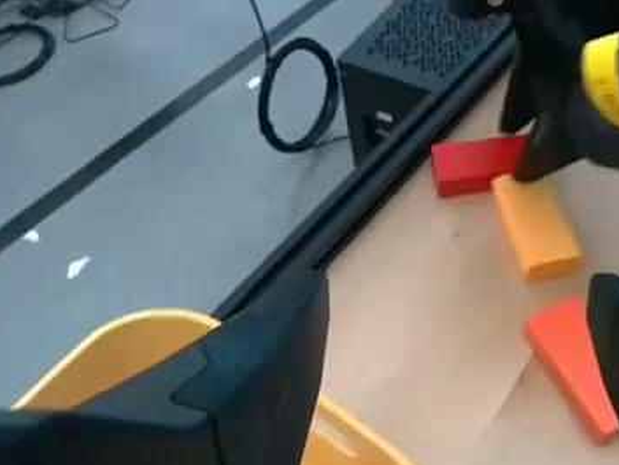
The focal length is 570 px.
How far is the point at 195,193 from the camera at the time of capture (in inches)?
58.96

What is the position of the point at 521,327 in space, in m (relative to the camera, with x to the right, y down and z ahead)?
(0.103, 0.046, 0.266)

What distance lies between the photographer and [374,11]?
1.874 m

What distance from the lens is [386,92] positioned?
80.9cm

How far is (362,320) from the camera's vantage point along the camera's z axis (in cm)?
28.4

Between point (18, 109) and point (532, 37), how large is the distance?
1850 millimetres

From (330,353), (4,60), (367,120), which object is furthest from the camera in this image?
(4,60)

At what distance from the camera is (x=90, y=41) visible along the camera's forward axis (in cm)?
200.1

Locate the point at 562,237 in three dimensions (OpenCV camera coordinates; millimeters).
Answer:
(129, 3, 275)

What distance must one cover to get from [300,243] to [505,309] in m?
0.109

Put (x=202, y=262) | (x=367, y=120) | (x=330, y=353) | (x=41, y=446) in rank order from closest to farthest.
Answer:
(x=41, y=446) → (x=330, y=353) → (x=367, y=120) → (x=202, y=262)

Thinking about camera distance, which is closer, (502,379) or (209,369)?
(209,369)

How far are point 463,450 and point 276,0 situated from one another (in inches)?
77.80

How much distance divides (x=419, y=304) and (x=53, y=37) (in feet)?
6.853

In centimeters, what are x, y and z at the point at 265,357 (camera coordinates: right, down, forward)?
(-0.5, 1.6, 7.5)

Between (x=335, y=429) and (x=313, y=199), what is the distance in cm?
122.9

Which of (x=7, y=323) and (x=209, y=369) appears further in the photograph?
(x=7, y=323)

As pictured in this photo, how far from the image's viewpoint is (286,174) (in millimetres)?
1477

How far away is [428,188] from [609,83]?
0.140m

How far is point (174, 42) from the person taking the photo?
1917 millimetres

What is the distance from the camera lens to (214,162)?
5.101ft

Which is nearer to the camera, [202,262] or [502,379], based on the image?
[502,379]

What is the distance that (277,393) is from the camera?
0.080 meters
